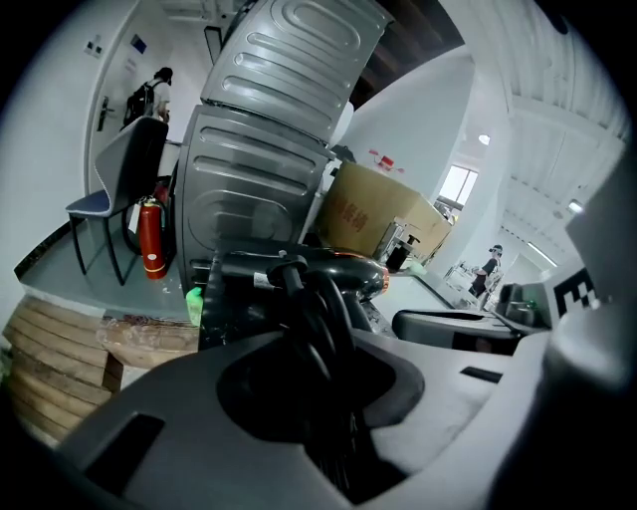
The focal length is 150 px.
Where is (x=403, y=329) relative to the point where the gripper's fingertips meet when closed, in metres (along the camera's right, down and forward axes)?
(0.067, 0.012, 0.004)

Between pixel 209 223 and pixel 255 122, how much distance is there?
1.240 ft

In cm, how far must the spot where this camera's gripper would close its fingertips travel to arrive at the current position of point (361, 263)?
8.8

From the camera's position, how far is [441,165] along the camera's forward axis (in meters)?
0.770

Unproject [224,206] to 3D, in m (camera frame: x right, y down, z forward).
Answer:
(-0.327, -0.167, 0.465)

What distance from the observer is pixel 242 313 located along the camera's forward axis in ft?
0.523

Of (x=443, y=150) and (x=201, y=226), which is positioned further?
(x=443, y=150)

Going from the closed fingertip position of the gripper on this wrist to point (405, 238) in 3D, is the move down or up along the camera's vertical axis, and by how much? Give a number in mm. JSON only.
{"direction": "up", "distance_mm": 114}

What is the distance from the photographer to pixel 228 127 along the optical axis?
333 millimetres

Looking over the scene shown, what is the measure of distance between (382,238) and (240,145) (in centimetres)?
55.9

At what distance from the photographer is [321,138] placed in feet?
1.541

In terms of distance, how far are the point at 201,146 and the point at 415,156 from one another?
131.5 cm

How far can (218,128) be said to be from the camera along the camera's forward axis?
0.324 meters

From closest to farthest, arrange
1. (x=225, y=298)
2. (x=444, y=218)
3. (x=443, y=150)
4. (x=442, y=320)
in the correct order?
(x=442, y=320) < (x=225, y=298) < (x=444, y=218) < (x=443, y=150)

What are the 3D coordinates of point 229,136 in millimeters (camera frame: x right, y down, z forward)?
(-272, -361, 352)

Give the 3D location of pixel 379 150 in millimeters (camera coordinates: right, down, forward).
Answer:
(575, -965, 1181)

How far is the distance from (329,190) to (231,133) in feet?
2.123

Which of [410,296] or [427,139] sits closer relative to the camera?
[410,296]

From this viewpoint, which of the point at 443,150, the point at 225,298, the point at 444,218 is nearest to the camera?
the point at 225,298

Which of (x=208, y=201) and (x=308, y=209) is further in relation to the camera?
(x=308, y=209)

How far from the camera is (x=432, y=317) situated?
0.101 meters

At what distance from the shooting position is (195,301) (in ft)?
1.603

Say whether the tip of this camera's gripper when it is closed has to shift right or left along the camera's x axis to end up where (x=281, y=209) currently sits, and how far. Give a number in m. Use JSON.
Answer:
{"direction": "left", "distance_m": 0.151}

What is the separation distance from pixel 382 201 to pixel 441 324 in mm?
578

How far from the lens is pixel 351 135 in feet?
4.859

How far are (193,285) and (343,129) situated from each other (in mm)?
953

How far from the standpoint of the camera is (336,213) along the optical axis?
0.800 m
